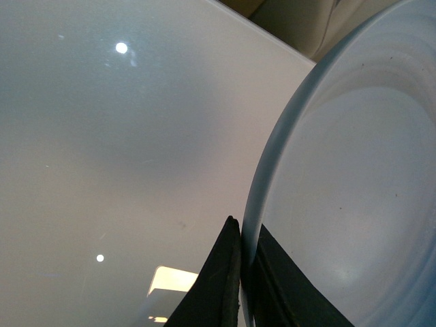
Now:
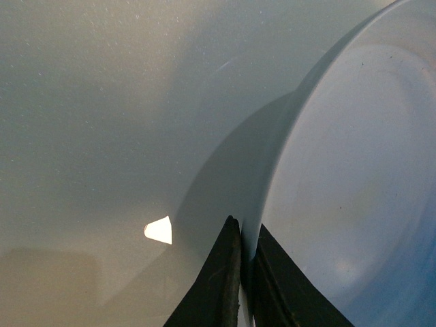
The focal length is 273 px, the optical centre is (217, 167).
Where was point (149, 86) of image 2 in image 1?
[16, 265]
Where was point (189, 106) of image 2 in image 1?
[37, 267]
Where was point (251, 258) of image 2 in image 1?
on the gripper
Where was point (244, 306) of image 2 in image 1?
on the gripper
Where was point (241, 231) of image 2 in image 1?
on the gripper
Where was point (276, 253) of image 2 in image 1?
on the gripper
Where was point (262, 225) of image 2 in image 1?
on the gripper
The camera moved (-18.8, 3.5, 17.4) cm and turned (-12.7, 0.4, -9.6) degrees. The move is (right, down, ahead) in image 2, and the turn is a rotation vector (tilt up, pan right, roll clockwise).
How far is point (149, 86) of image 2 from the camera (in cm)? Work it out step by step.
Match in image 1: (16, 265)
Lens distortion: small
Corrected for the turn = (16, 265) rotated by (12.7, -0.4, 9.6) degrees = (13, 168)
Parallax in x = 13 - 149 = -136 px
Pixels from centre = 13 - 217 = -204 px
Depth = (focal length × move right - pixels from centre × move ahead) / parallax = (273 × (-18.8) - (-204) × 17.4) / (-136) = (-5132.4 - (-3549.6)) / (-136) = -1582.8 / (-136) = 11.6 cm
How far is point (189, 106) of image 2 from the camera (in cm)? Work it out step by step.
Match in image 1: (37, 267)
Lens distortion: small
Corrected for the turn = (37, 267) rotated by (12.7, -0.4, 9.6) degrees = (33, 173)
Parallax in x = 33 - 189 = -156 px
Pixels from centre = 33 - 217 = -184 px
Depth = (focal length × move right - pixels from centre × move ahead) / parallax = (273 × (-18.8) - (-184) × 17.4) / (-156) = (-5132.4 - (-3201.6)) / (-156) = -1930.8 / (-156) = 12.4 cm
